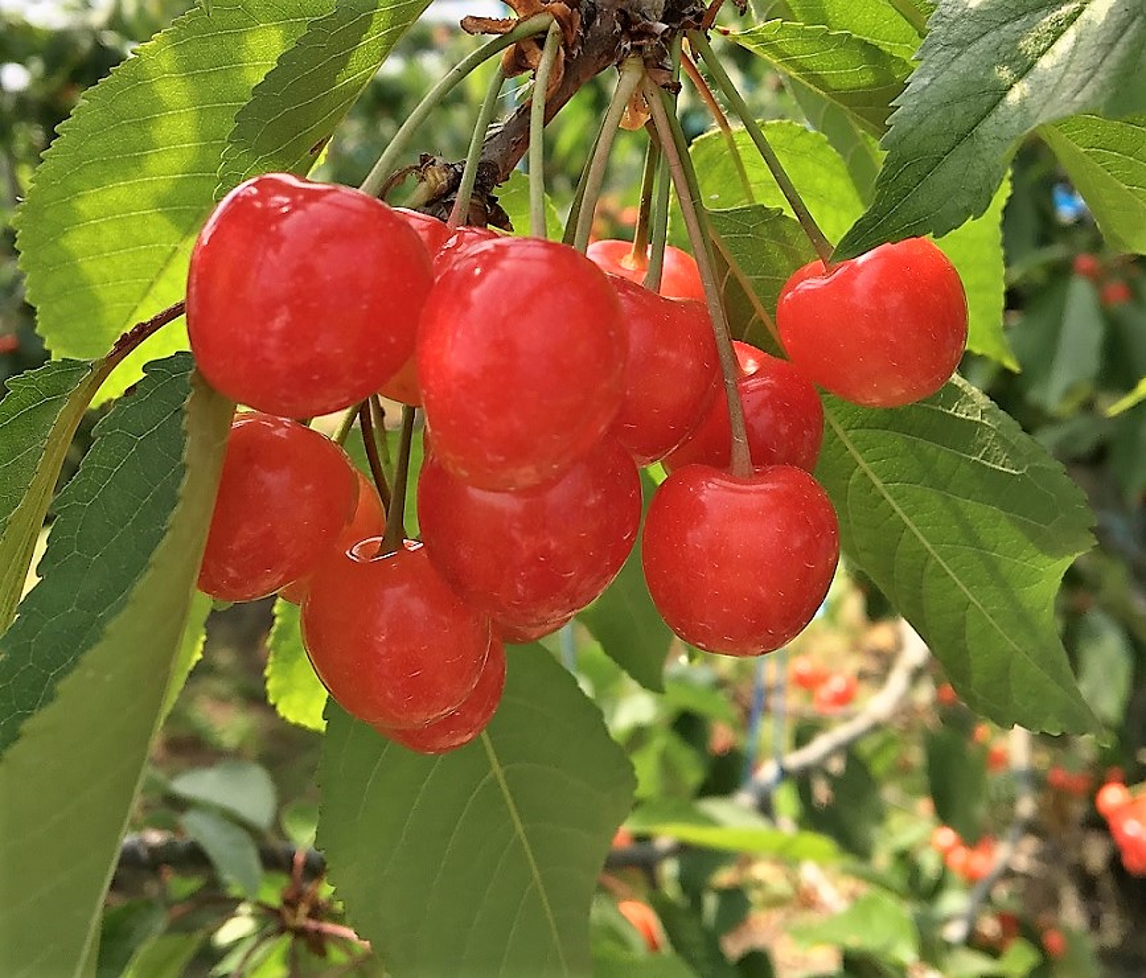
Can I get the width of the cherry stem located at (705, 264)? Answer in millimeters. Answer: 2mm, roughly.
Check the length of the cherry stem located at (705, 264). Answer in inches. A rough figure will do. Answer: About 2in.
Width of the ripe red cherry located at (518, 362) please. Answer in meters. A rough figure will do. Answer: I'd estimate 0.02m.
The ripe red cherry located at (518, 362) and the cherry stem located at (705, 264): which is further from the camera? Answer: the cherry stem
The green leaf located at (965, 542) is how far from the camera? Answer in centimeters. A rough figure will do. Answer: Its depth is about 22cm.
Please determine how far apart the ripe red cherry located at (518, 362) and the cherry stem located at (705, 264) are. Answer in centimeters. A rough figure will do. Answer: Close to 4cm.
